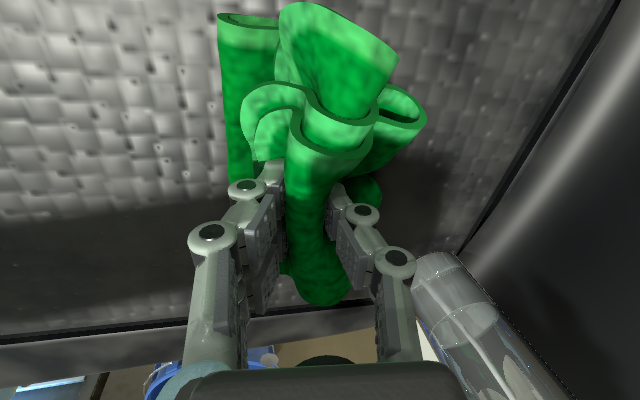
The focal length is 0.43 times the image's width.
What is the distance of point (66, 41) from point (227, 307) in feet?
0.401

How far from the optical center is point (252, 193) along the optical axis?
11.1 centimetres

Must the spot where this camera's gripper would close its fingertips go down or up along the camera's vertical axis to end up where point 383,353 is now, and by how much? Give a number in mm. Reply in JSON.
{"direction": "down", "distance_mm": 40}

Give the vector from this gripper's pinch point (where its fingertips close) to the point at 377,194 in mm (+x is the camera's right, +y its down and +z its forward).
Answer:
(38, -6, 7)

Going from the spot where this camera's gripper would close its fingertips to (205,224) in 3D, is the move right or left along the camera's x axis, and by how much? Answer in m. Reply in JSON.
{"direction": "left", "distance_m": 0.030}

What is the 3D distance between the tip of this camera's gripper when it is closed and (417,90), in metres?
0.083

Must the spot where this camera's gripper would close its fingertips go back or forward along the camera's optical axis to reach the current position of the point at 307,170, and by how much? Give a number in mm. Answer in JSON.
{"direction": "back", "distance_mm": 41}

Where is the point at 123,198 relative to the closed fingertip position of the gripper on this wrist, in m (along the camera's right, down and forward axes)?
(-0.095, -0.003, 0.003)

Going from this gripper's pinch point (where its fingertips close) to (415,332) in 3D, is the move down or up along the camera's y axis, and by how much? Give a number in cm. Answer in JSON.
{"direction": "down", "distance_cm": 3.6}

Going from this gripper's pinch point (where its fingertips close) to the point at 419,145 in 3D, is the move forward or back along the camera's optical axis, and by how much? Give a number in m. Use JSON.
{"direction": "forward", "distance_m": 0.021}

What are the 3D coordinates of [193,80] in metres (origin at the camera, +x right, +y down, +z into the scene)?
(-0.056, -0.053, 0.126)

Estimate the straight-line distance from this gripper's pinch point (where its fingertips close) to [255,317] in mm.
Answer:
124

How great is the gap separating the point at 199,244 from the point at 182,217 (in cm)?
8.7

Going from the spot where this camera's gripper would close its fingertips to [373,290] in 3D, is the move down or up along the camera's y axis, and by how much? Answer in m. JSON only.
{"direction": "down", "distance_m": 0.031}

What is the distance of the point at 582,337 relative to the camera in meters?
0.175

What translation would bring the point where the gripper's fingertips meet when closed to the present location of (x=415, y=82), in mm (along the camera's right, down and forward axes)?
(56, -63, 0)

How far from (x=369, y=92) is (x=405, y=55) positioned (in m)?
0.056

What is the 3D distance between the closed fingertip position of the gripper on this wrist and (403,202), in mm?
75

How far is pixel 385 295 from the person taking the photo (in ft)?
0.292

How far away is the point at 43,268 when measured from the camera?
0.161 meters
